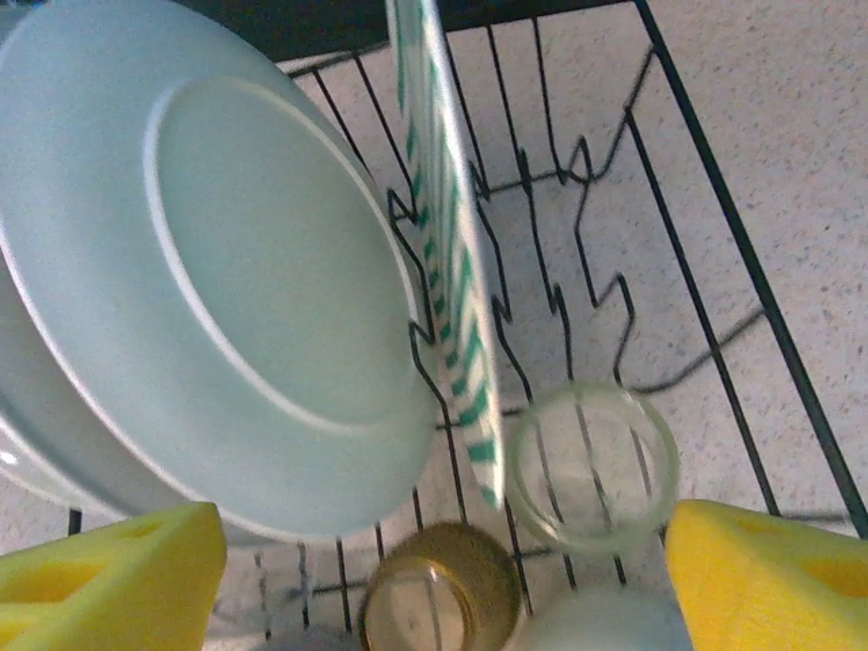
is the bowl at (204, 254) on the gripper's right side
Answer yes or no.
Answer:
no
From the wrist camera's point of view, how high or low is the bowl at (204, 254) relative to the gripper's aim? I need it in mm. Leave out the unit. Positive means down.
Answer:
-20
what's the forward distance to the bowl at (204, 254) from the fingertips along the gripper's axis
I need it in mm. Leave out the unit.
Answer:
93
